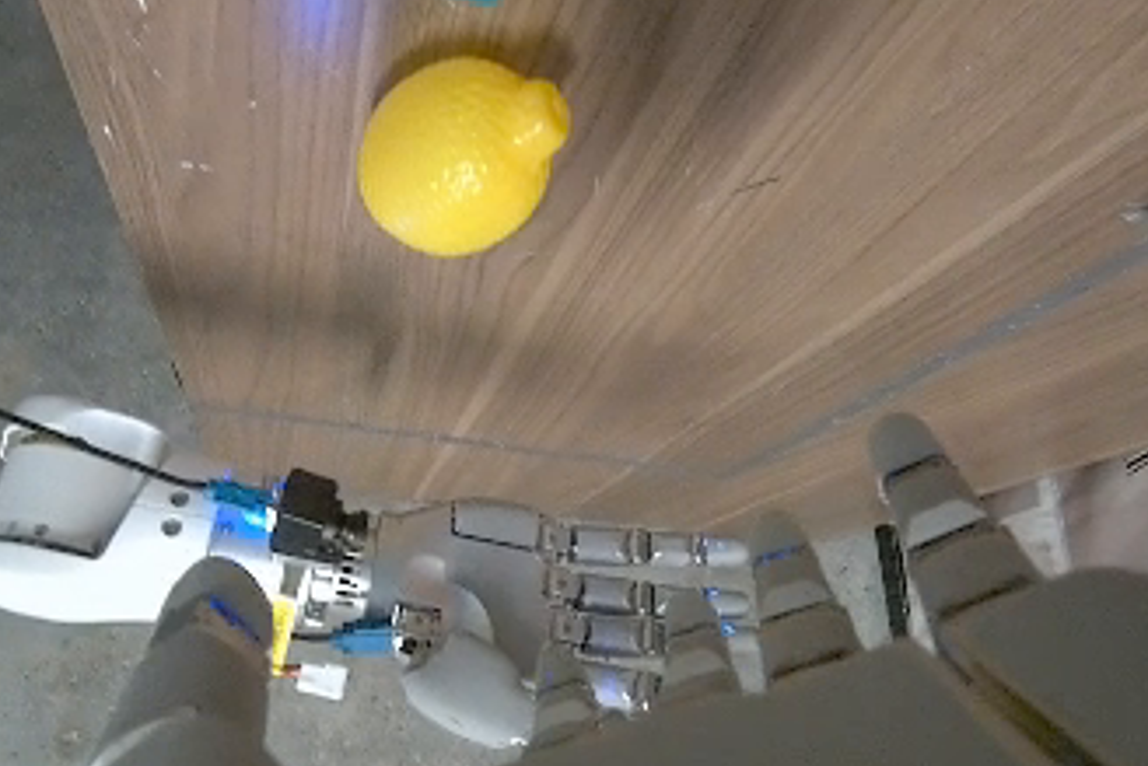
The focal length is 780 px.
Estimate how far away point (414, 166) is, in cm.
27.0
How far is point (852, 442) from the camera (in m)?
0.627
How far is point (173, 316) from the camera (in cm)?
48.4
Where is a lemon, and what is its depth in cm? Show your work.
Pixel: (467, 131)
Edge pixels: (367, 124), (545, 188)
Span in the image = √((545 - 367)² + (188 - 124)²) = 189 px
True span ≈ 6.7 cm
Depth = focal length × true span / span in the image = 780 × 6.7 / 189 = 27.7 cm
